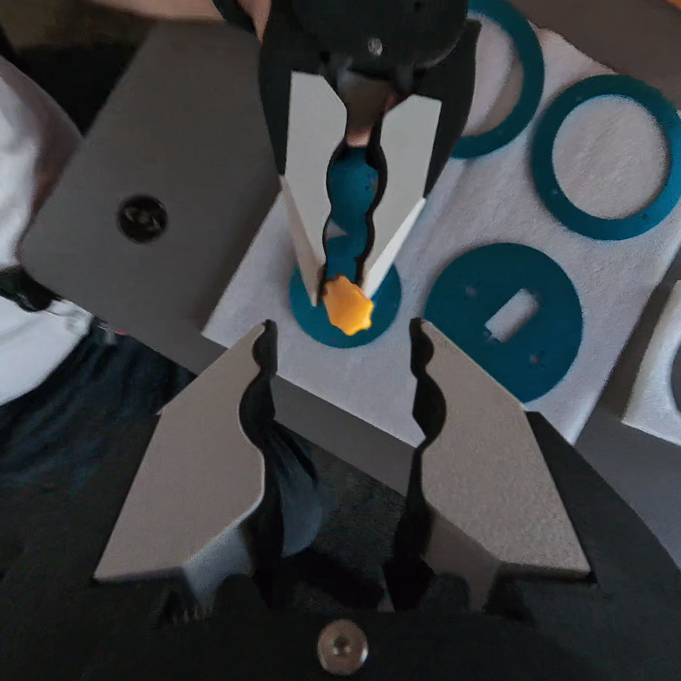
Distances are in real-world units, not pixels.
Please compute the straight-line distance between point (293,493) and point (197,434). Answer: 0.422 m.
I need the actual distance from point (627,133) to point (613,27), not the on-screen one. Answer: 0.080 m.
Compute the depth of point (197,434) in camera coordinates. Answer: 0.087 m.
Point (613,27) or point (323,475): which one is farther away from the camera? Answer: Point (323,475).
